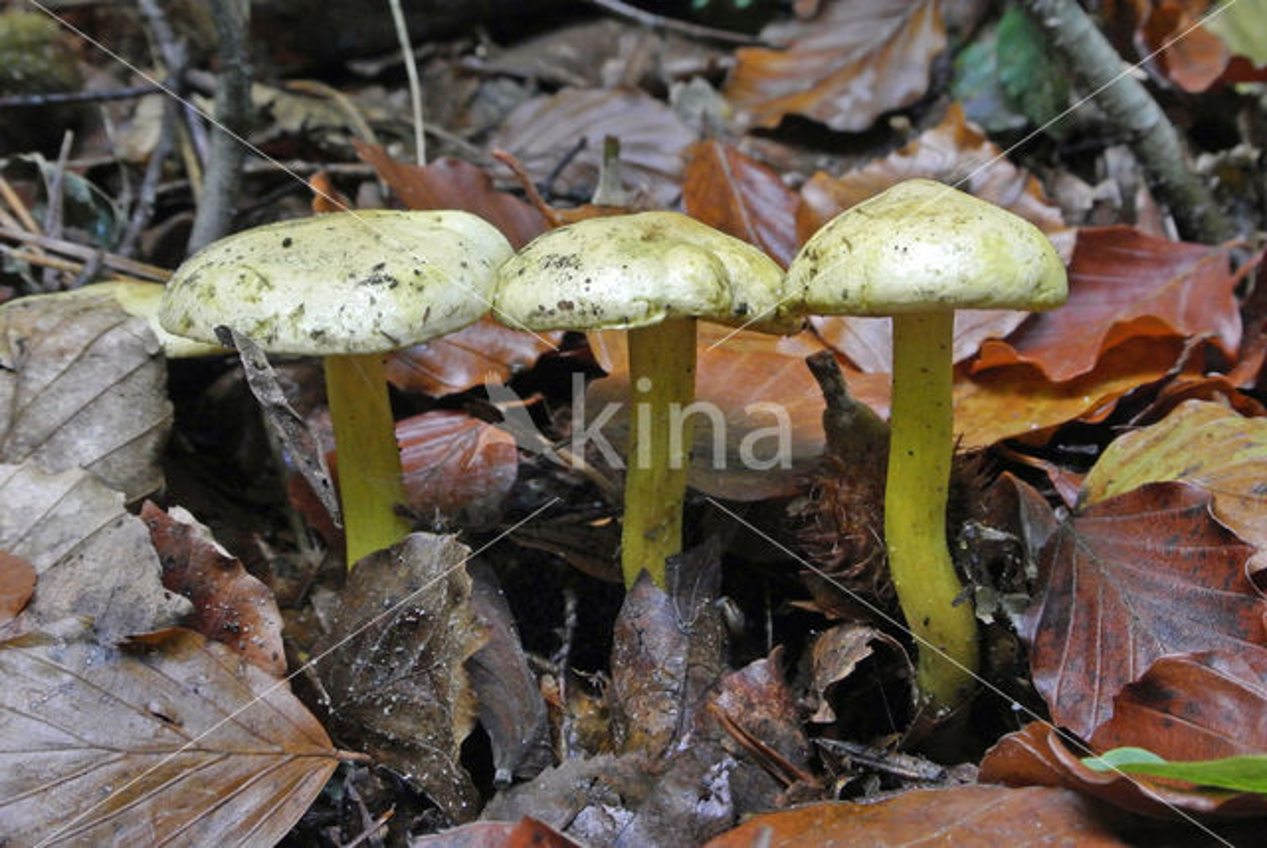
larger of pair the pale yellow cap @ (925, 258) and the cluster of mushrooms @ (660, 316) = cluster of mushrooms
object length the mushroom stem @ (925, 508) (cm) = 7
the curled dry leaf @ (406, 664) width estimate (cm) = 3
farthest of the curled dry leaf @ (406, 664) and the pale yellow cap @ (925, 258) = curled dry leaf
the mushroom @ (921, 300) width (cm) = 4
